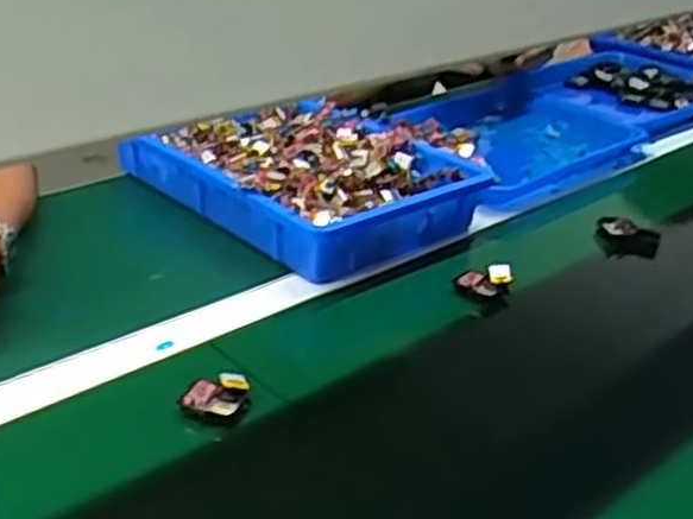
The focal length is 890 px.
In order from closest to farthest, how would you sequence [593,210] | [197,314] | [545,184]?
[197,314]
[545,184]
[593,210]

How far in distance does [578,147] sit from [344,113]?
32.2cm

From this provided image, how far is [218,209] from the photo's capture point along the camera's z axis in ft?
2.812

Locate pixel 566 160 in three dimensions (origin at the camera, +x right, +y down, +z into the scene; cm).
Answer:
(26.9, -12.1, 112.5)

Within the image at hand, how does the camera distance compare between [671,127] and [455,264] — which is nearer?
[455,264]

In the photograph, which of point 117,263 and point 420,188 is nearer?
point 117,263

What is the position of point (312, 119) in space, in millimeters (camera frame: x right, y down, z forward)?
(-41, -162, 1034)

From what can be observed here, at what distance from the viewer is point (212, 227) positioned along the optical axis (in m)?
0.873

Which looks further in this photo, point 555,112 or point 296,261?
point 555,112

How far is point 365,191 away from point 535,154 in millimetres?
338

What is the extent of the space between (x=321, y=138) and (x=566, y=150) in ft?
1.143

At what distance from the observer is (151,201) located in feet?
3.037

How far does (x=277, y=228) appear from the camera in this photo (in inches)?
31.43

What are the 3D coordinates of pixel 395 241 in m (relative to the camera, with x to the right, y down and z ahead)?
(0.046, -0.017, 0.863)

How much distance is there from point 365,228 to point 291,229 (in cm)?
7.2

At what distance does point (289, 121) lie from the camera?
3.445 ft

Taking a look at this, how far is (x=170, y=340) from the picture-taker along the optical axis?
699 mm

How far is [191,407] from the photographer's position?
2.042 feet

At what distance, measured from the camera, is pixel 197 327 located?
27.94 inches

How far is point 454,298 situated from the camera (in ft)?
2.666

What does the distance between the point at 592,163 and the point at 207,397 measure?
0.650m

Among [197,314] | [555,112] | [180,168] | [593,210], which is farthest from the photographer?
[593,210]

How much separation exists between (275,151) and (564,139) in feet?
1.350
